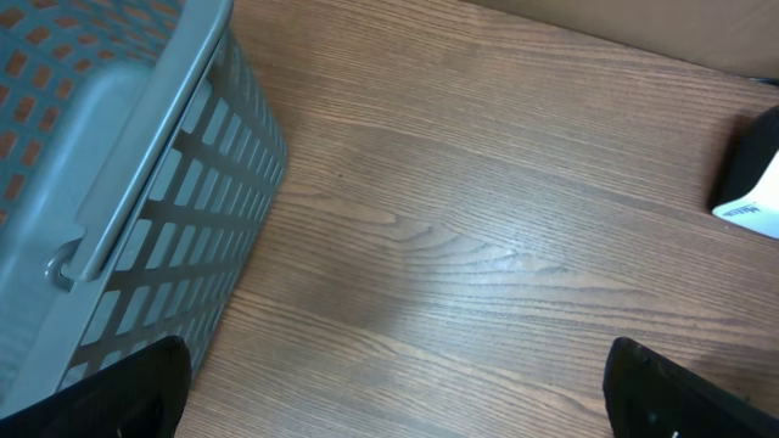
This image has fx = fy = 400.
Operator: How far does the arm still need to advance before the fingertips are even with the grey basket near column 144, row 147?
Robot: ~7.7cm
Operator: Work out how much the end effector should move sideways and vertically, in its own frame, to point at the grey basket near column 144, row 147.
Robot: left: 9.5cm, up: 3.1cm
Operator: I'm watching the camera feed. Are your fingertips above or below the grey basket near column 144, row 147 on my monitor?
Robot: below
